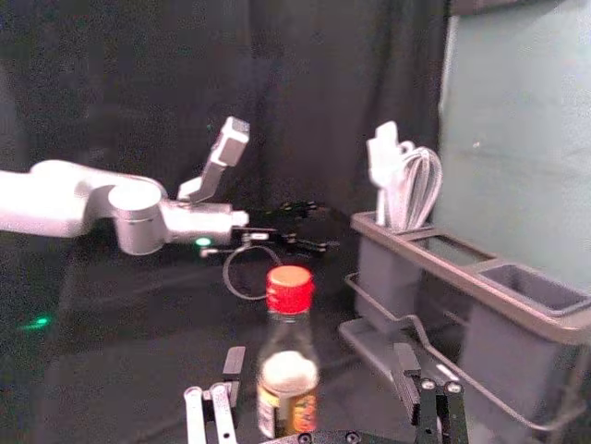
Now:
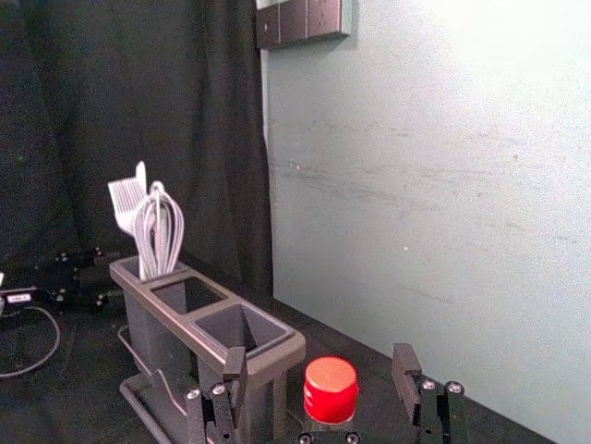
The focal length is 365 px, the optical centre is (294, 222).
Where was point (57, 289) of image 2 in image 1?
[288, 233]
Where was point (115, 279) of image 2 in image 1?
[361, 229]
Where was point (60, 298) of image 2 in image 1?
[292, 241]
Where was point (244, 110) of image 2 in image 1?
[423, 82]
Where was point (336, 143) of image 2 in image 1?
[534, 119]
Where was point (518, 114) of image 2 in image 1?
out of view
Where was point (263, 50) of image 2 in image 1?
[454, 17]
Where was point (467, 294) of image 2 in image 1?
out of view
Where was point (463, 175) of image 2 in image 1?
out of view
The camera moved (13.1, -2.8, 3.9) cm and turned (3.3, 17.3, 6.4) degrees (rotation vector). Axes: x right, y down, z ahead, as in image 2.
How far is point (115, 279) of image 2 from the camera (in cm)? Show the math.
Match in image 1: (361, 229)
Lens distortion: small
With the camera's turn undone = (361, 229) rotated by (-3.3, -17.3, -6.4) degrees = (252, 249)
Disparity in x = 252 - 115 = 137 px
Pixels from centre = 252 - 294 = -42 px
Depth = (focal length * move right - pixels from centre * move ahead) / disparity = (365 * 13.1 - (-42) * 3.9) / 137 = (4781.5 - (-163.8)) / 137 = 4945.3 / 137 = 36.1 cm
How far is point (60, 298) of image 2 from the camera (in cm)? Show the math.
Match in image 1: (292, 241)
Lens distortion: small
With the camera's turn undone = (292, 241) rotated by (-3.3, -17.3, -6.4) degrees = (182, 270)
Disparity in x = 182 - 60 = 122 px
Pixels from centre = 182 - 294 = -112 px
Depth = (focal length * move right - pixels from centre * move ahead) / disparity = (365 * 13.1 - (-112) * 3.9) / 122 = (4781.5 - (-436.8)) / 122 = 5218.3 / 122 = 42.8 cm
